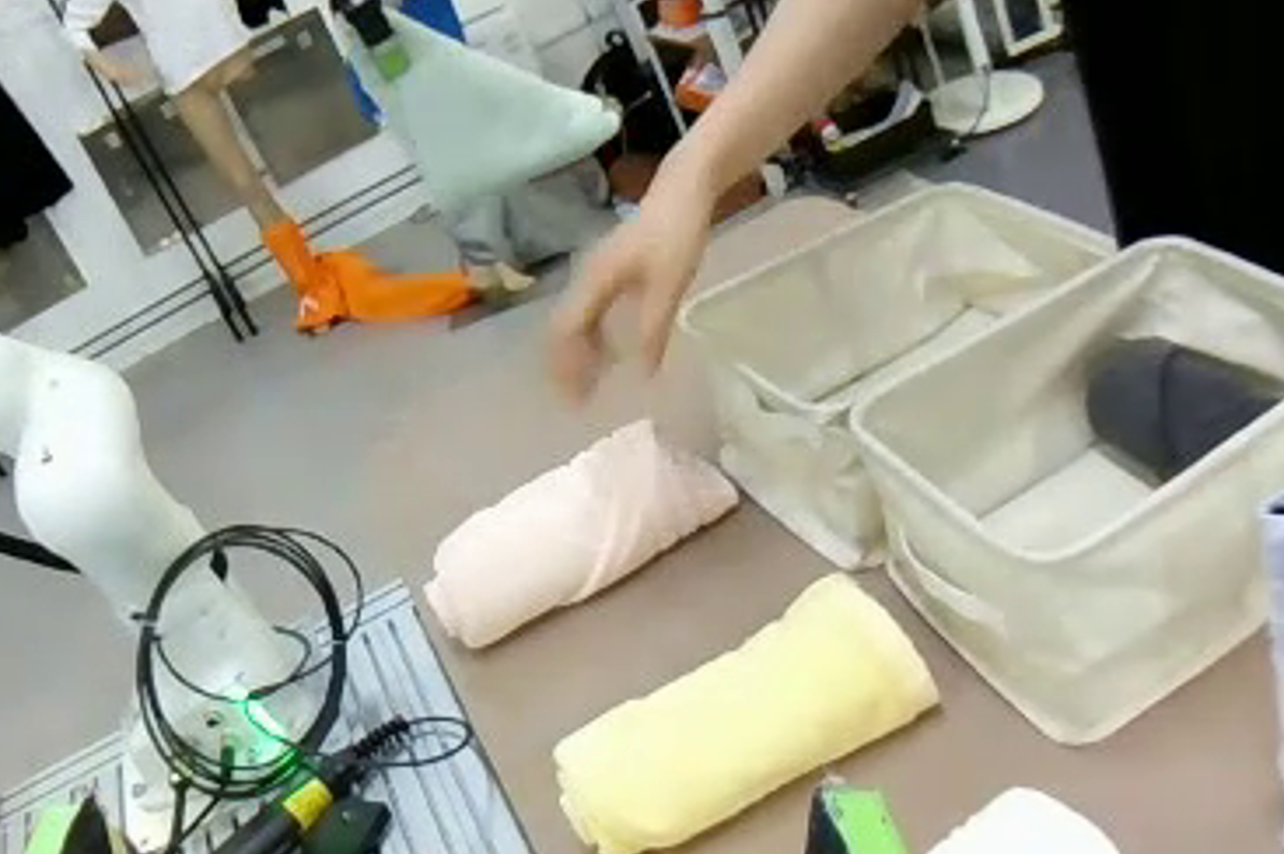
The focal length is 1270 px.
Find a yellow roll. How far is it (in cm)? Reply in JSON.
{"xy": [834, 673], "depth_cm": 69.3}
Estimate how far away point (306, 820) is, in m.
1.055
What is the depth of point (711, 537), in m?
0.946
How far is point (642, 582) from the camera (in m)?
0.934
